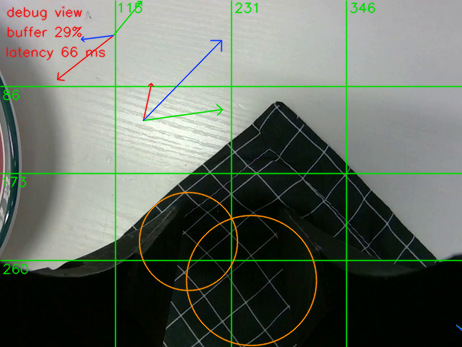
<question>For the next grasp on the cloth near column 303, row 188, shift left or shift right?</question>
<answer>right</answer>
